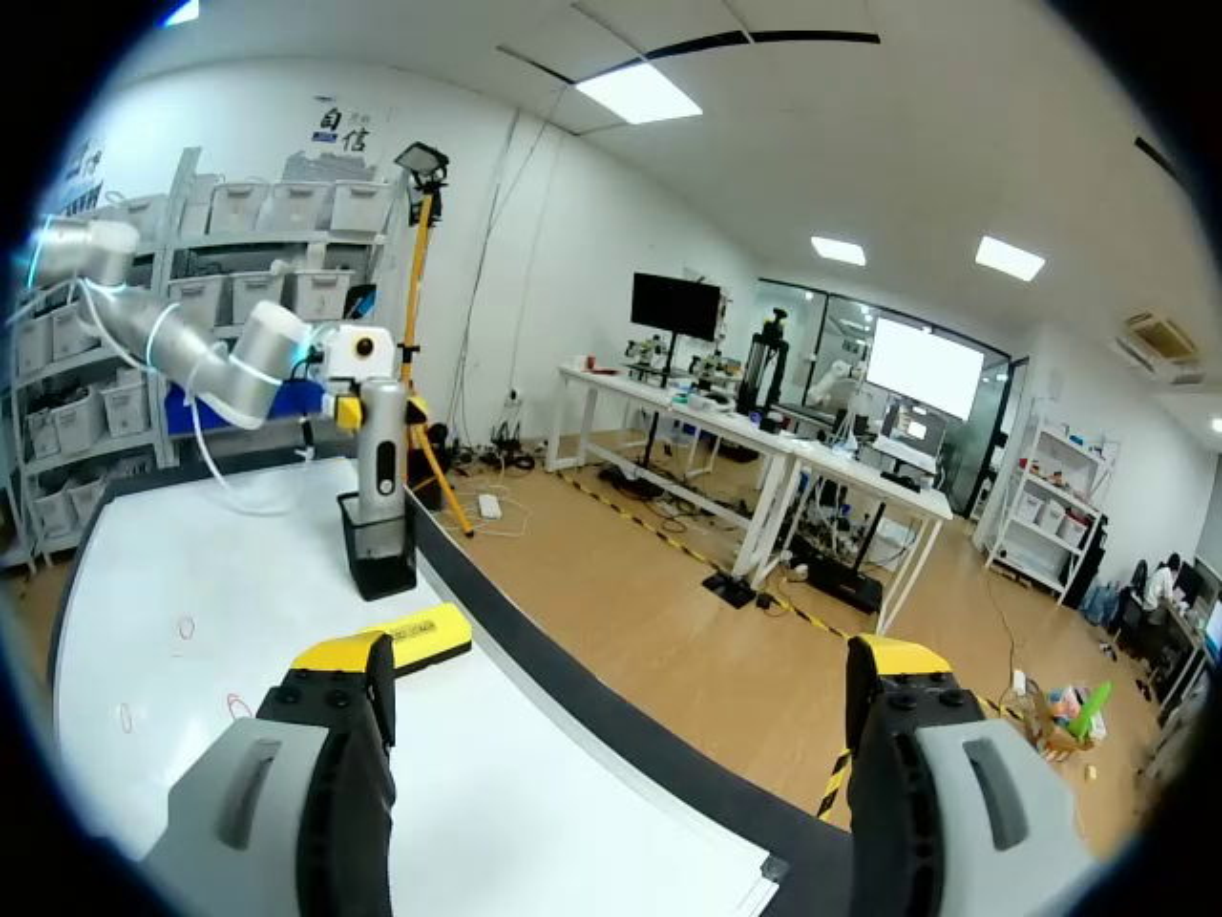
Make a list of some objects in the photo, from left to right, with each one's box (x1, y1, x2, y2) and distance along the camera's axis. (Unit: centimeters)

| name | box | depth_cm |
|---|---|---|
| black mesh pen holder | [338, 491, 416, 602] | 36.9 |
| yellow whiteboard eraser | [363, 604, 472, 676] | 32.6 |
| yellow tripod | [401, 191, 474, 537] | 195.7 |
| black monitor | [630, 273, 720, 340] | 236.9 |
| white desk | [750, 439, 953, 634] | 129.2 |

